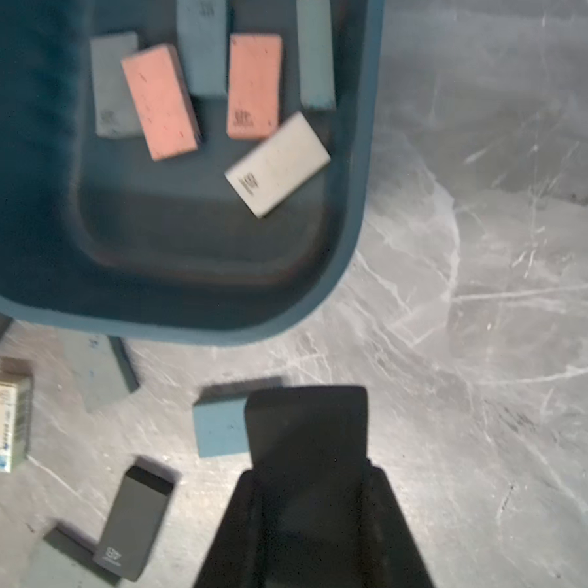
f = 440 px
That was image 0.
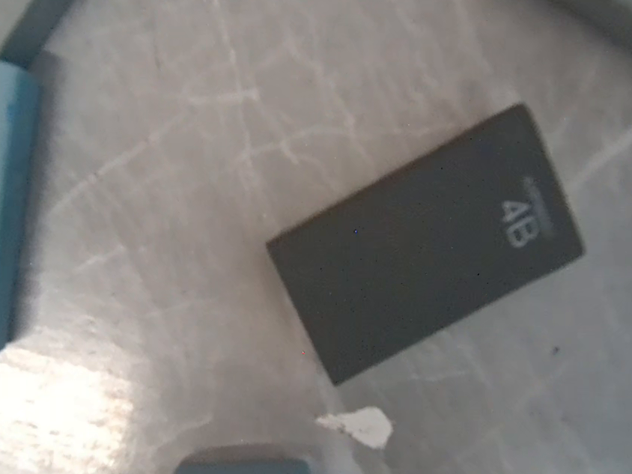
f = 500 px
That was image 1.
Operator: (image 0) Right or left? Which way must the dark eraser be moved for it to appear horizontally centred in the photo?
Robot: Right
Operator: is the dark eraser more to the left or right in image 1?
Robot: Right
